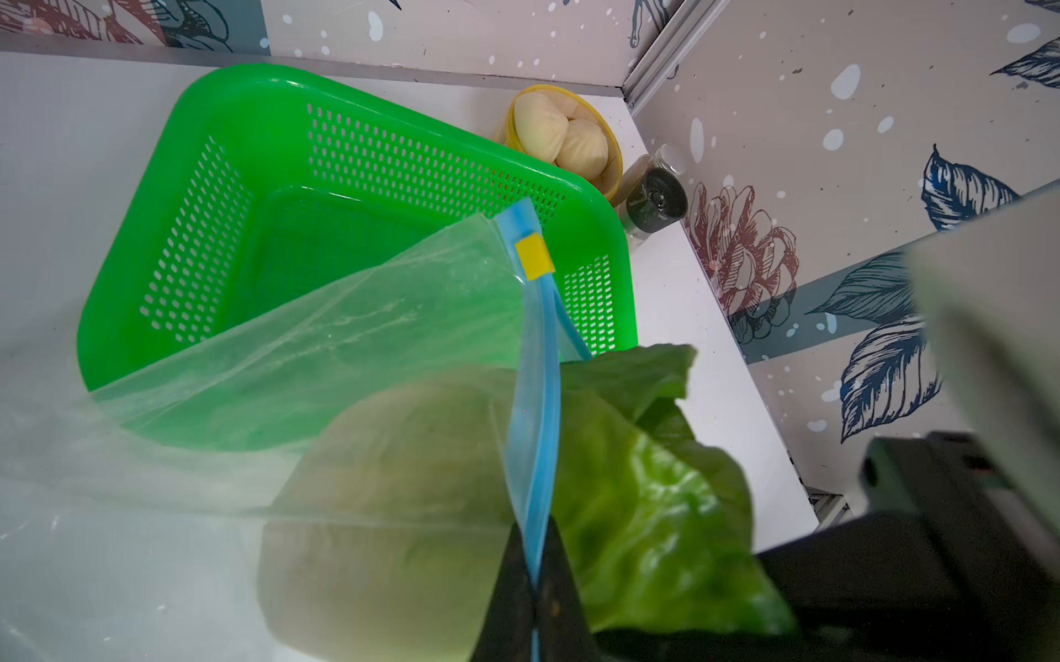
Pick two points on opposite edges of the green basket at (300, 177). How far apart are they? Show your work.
True size ≈ 37.1 cm
Edge pixels: (119, 231), (601, 195)
Apparent size = √((601 - 119)² + (231 - 195)²) = 483 px
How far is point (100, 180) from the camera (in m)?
0.296
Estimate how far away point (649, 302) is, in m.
0.526
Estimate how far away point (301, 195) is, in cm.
35.5
